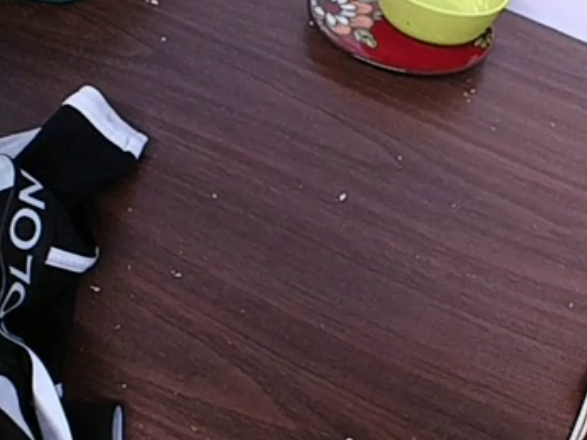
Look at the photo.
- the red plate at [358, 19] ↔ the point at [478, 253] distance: 8.9 inches
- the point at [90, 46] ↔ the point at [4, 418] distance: 12.0 inches
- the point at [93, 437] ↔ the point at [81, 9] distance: 14.1 inches
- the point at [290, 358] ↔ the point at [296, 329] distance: 0.7 inches
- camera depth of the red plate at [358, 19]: 17.8 inches
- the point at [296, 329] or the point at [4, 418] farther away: the point at [296, 329]
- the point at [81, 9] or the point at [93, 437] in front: the point at [93, 437]
